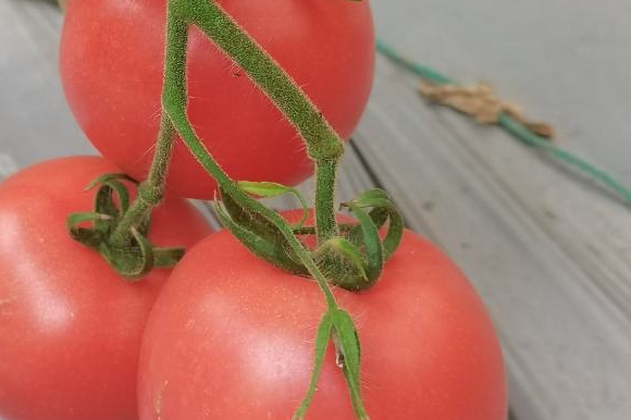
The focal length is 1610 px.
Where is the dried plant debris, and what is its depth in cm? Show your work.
Position in the image: (481, 106)
Edges: (420, 84), (555, 131)
Size in the image = sqrt((555 - 420)**2 + (131 - 84)**2) = 143 px
Actual size ~ 4.2 cm
Distance from the camera = focal length * actual size / size in the image = 1610 * 4.2 / 143 = 47.3 cm
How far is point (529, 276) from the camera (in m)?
0.43
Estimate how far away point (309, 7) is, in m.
0.32
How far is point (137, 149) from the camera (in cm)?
33.6
